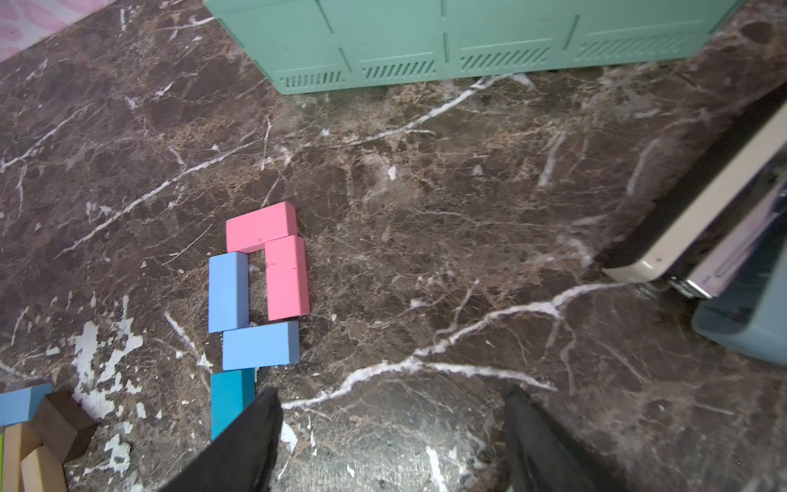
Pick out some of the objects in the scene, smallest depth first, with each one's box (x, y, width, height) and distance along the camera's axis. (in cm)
1. blue block: [223, 321, 77, 50]; 21.2 cm
2. blue block: [211, 369, 44, 71]; 21.5 cm
3. green plastic basket: [205, 0, 537, 94]; 21.5 cm
4. pink block: [264, 235, 46, 86]; 21.8 cm
5. blue block: [208, 253, 41, 80]; 23.1 cm
6. pink block: [226, 202, 71, 51]; 23.7 cm

